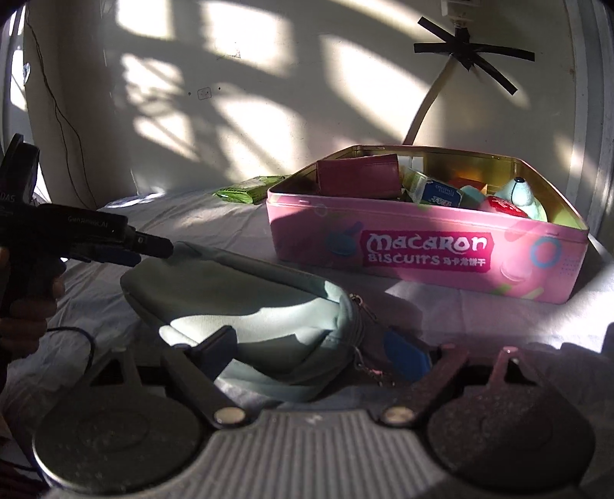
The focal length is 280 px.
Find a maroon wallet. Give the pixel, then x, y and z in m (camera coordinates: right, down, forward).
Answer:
(357,179), at (0.051, -0.100, 0.324)

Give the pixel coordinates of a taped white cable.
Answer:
(425, 103)

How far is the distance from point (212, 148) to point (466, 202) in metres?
0.52

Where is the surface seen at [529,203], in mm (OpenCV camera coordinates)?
(225, -63, 231)

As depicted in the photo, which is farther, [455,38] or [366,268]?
[455,38]

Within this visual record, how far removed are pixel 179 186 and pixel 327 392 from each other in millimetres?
657

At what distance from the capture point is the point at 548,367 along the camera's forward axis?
13.9 centimetres

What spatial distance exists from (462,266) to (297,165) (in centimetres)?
42.0

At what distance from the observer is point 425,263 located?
0.23 m

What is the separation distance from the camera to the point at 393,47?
1.226 feet

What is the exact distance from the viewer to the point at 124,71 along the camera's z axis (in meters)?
0.48

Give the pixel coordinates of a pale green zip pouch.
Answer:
(246, 307)

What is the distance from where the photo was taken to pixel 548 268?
0.572 ft

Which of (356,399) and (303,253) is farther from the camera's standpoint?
(303,253)

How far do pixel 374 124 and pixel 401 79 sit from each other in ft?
0.33

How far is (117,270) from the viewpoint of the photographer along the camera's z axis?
1.078ft

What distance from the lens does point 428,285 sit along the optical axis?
233mm

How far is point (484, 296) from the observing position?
0.21 meters

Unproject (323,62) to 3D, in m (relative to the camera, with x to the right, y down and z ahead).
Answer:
(0.017, -0.359, 0.418)

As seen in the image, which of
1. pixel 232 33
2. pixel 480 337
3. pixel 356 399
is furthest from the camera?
pixel 232 33
